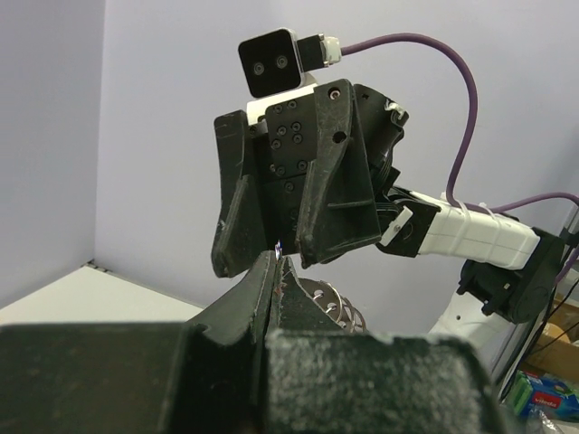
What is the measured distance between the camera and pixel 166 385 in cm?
3.3

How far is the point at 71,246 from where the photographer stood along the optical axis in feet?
2.887

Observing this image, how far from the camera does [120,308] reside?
79.7cm

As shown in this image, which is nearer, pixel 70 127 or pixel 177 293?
pixel 70 127

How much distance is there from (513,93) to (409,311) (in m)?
0.484

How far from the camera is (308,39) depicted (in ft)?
0.850

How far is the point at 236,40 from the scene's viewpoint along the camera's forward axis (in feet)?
2.362

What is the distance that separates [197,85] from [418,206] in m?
0.604

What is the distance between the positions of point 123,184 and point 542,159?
914mm

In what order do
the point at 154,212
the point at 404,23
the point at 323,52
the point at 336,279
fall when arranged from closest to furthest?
the point at 323,52 → the point at 404,23 → the point at 336,279 → the point at 154,212

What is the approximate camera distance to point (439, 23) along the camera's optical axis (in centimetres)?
62.5

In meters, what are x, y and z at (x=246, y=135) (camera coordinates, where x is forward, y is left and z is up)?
(0.235, 0.027, 0.057)

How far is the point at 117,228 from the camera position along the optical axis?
934 mm

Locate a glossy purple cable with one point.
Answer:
(471, 108)

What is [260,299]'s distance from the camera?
0.310 ft

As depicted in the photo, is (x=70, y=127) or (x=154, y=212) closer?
(x=70, y=127)

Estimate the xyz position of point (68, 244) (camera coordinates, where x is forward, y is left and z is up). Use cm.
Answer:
(86.8, 54.0, -5.8)

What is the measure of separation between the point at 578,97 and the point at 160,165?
2.768 feet
